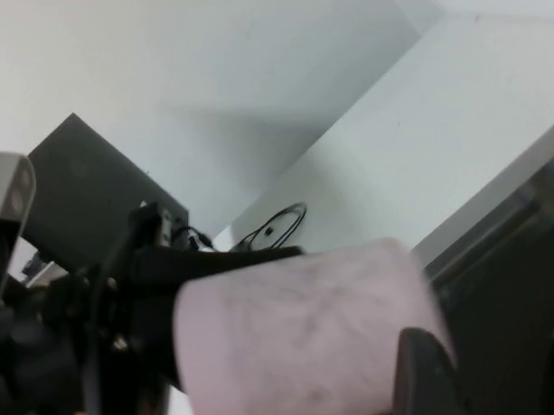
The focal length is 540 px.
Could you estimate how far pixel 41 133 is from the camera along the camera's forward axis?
1.124 meters

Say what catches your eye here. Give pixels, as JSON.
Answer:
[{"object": "cup", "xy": [301, 335]}]

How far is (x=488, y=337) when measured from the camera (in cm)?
60.0

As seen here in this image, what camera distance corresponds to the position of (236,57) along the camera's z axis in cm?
111.5

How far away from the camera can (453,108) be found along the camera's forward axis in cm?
93.3

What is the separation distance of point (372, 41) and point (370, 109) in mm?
144

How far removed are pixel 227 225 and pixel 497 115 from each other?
2.147 feet

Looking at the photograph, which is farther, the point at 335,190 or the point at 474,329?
the point at 335,190

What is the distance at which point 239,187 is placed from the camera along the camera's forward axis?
4.073 feet

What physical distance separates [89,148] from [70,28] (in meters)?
0.309

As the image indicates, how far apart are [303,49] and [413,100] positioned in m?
0.253

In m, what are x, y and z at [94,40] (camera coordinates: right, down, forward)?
(-0.353, -0.325, 1.062)

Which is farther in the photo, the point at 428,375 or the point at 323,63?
the point at 323,63

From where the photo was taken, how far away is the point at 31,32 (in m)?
1.044

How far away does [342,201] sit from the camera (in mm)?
966

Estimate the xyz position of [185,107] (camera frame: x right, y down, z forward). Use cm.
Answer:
(-19.1, -20.9, 114.1)

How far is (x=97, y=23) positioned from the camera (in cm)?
105.1

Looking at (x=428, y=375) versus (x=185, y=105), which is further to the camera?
(x=185, y=105)
